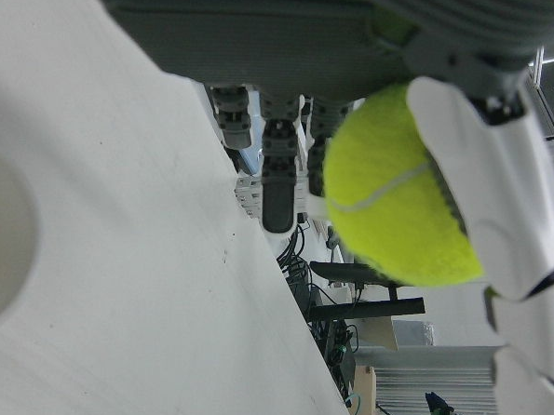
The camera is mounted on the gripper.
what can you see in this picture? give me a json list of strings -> ["tennis ball", "robot hand", "white tabletop", "keyboard", "cables"]
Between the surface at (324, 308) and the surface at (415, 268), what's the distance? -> They're about 112.8 cm apart.
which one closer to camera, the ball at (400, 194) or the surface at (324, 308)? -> That would be the ball at (400, 194).
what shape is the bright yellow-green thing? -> round, like a sphere
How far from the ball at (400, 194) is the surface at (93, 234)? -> Just about 33.9 cm.
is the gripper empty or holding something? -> holding something
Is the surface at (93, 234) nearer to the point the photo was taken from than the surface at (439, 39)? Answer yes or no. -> No.
